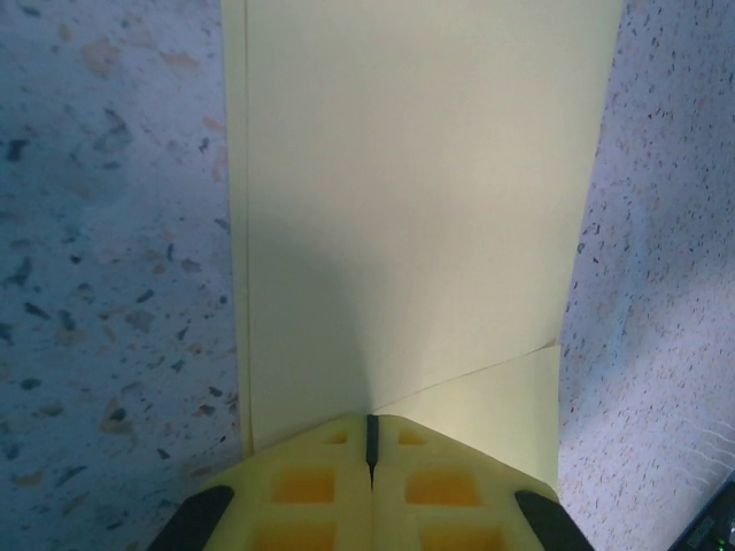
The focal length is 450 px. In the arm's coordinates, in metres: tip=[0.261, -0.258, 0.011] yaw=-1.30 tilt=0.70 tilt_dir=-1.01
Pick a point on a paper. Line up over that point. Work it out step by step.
Paper: pixel (501, 408)
Spot straight below the gripper: (365, 432)
Error right in the picture ≈ 0.047 m
Error up in the picture ≈ -0.012 m, ignoring height (the point only appears above the landing spot because of the viewpoint)
Picture right, in the arm's axes = (cos(yaw), sin(yaw)) = (cos(-1.30), sin(-1.30)) = (0.267, -0.964)
Picture up, in the arm's axes = (-sin(yaw), cos(yaw)) = (0.964, 0.267)
Move = error right * picture right + error up * picture up = 0.047 * (0.267, -0.964) + (-0.012) * (0.964, 0.267) = (0.001, -0.049) m
Goal = tip + move = (0.261, -0.258) + (0.001, -0.049) = (0.262, -0.307) m
Distance to move = sqrt(0.001^2 + (-0.049)^2) = 0.049 m
Lined up to begin with (within 0.02 m)? 0.049 >= 0.02, so no
